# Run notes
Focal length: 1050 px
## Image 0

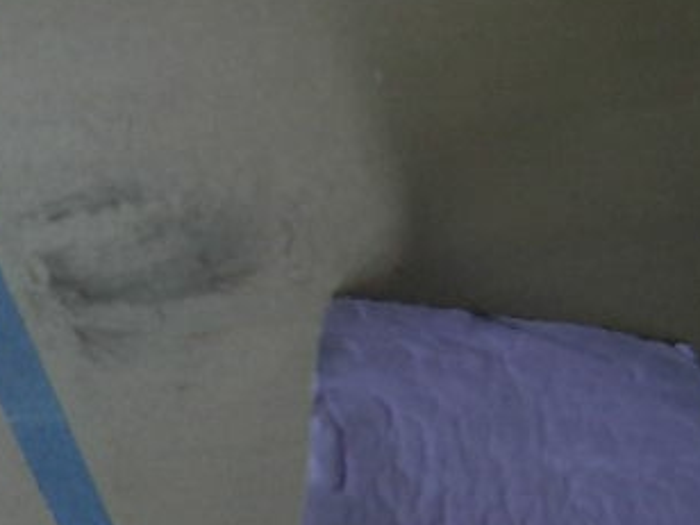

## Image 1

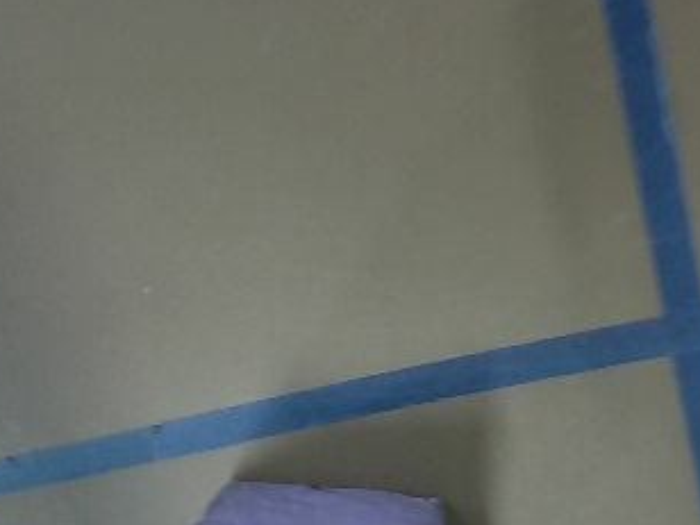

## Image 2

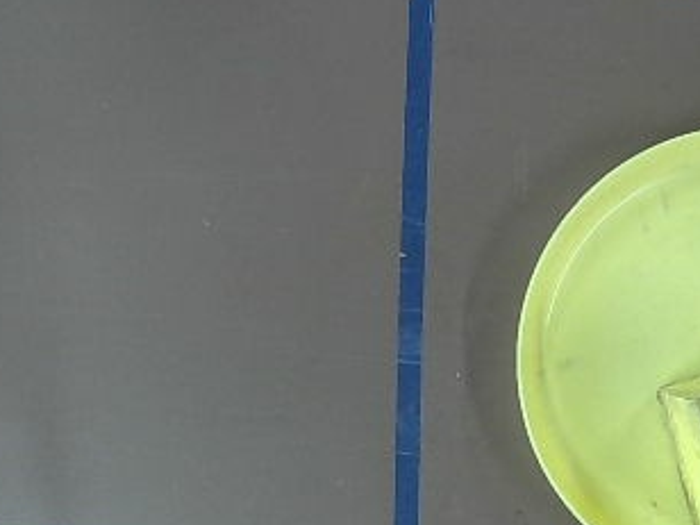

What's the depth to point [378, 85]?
0.431 metres
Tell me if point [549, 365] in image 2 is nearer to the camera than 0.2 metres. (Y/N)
N
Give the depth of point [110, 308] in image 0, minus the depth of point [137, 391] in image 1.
-0.110 metres
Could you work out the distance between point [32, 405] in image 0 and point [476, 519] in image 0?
0.088 metres
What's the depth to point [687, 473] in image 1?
0.247 metres
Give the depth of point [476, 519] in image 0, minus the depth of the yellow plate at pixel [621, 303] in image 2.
-0.294 metres
